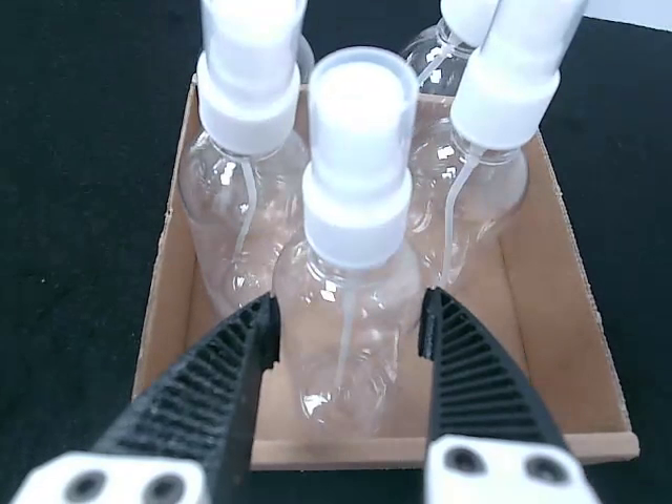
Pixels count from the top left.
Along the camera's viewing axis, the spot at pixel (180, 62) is 29 cm out.
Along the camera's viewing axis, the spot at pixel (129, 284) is 21 cm out.
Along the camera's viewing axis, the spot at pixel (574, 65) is 32 cm out.
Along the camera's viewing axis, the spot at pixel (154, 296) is 16 cm out.
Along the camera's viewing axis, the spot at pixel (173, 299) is 18 cm out.
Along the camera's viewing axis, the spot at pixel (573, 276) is 18 cm out.
